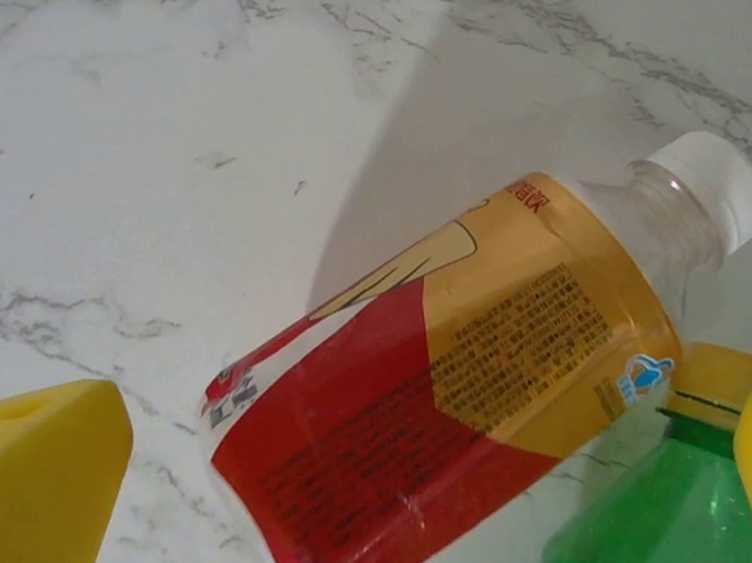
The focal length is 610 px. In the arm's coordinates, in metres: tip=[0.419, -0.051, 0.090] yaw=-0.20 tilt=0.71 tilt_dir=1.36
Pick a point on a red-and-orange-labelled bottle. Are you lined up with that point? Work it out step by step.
Red-and-orange-labelled bottle: pixel (460, 387)
Spot straight below the gripper: (432, 405)
Error right in the image ≈ 0.005 m
Error up in the image ≈ 0.003 m
Image right, in the arm's axes = (cos(yaw), sin(yaw)) = (cos(-0.20), sin(-0.20)) = (0.980, -0.199)
Image up, in the arm's axes = (-sin(yaw), cos(yaw)) = (0.199, 0.980)
Move = error right * image right + error up * image up = 0.005 * (0.980, -0.199) + 0.003 * (0.199, 0.980) = (0.005, 0.002) m
Target = tip + move = (0.419, -0.051) + (0.005, 0.002) = (0.424, -0.049) m
Length of the move = sqrt(0.005^2 + 0.002^2) = 0.005 m
Lined up (within 0.02 m)? 0.005 < 0.02, so yes
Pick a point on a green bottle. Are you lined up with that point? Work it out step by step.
Green bottle: pixel (646, 540)
Spot straight below the gripper: (432, 405)
Error right in the image ≈ 0.044 m
Error up in the image ≈ -0.027 m
Image right, in the arm's axes = (cos(yaw), sin(yaw)) = (cos(-0.20), sin(-0.20)) = (0.980, -0.199)
Image up, in the arm's axes = (-sin(yaw), cos(yaw)) = (0.199, 0.980)
Move = error right * image right + error up * image up = 0.044 * (0.980, -0.199) + (-0.027) * (0.199, 0.980) = (0.038, -0.035) m
Target = tip + move = (0.419, -0.051) + (0.038, -0.035) = (0.457, -0.086) m
Length of the move = sqrt(0.038^2 + (-0.035)^2) = 0.052 m
Lined up (within 0.02 m)? 0.052 >= 0.02, so no
